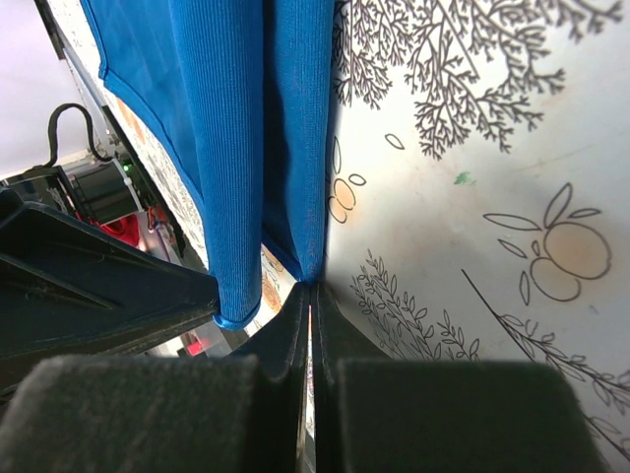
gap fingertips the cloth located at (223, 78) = 8.4 cm
